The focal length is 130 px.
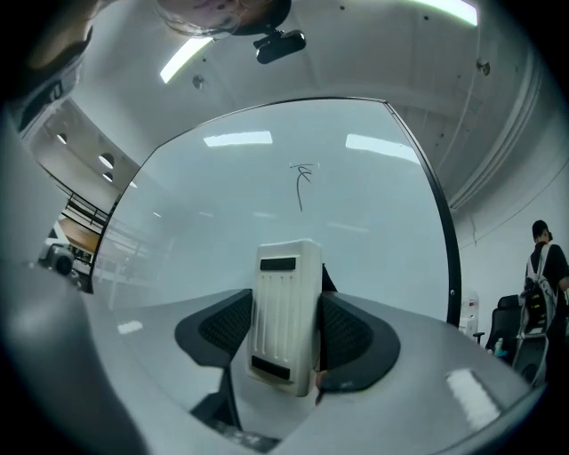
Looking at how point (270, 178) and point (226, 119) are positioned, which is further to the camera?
point (226, 119)

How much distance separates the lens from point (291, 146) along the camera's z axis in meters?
0.22

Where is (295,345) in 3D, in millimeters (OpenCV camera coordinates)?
(6, 78, 70)

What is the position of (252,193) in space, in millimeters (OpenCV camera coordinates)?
(-48, -46, 187)

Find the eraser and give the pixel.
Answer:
(286, 316)

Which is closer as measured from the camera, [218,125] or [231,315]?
[231,315]

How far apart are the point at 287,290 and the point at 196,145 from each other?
1.675 feet

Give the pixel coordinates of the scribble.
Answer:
(302, 181)

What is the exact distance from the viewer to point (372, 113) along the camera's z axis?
22.9 cm

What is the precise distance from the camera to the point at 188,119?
1652mm

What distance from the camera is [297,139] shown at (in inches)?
8.86

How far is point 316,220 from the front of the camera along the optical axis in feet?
0.48

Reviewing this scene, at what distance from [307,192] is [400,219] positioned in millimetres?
116

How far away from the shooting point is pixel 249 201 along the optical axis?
182 millimetres

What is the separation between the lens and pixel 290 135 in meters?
0.24

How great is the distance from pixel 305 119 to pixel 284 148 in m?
0.12

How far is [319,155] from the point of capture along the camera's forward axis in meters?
0.19

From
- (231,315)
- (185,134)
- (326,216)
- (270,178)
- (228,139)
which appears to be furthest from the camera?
(185,134)

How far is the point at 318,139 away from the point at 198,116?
275.9 cm
